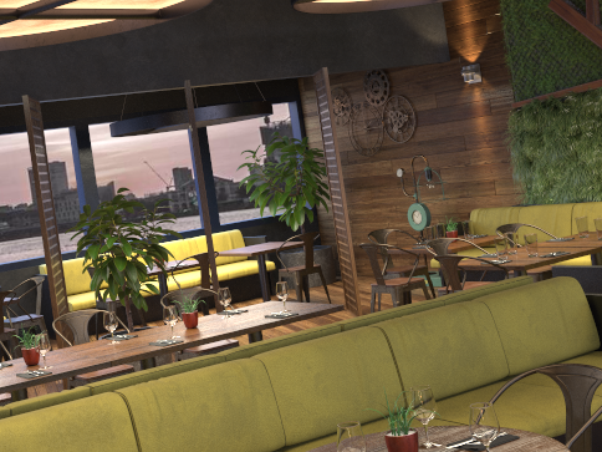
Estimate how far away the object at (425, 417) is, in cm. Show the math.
Opposite edges: (421, 387), (430, 447)
Real size ≈ 21.5 cm
Apparent size = sqrt((430 - 421)^2 + (447 - 387)^2) = 61 px
Focal length ≈ 1100 px
Depth = focal length * real size / apparent size = 1100 * 21.5 / 61 = 387.7 cm
